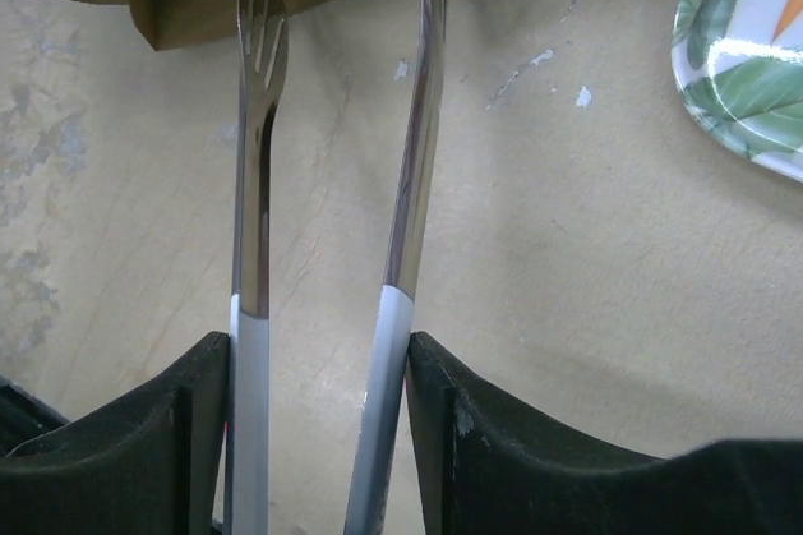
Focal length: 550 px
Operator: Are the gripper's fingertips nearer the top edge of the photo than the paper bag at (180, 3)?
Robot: no
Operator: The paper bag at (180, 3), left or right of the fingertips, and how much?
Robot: left 0.07 m
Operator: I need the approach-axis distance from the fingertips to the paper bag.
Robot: 0.19 m
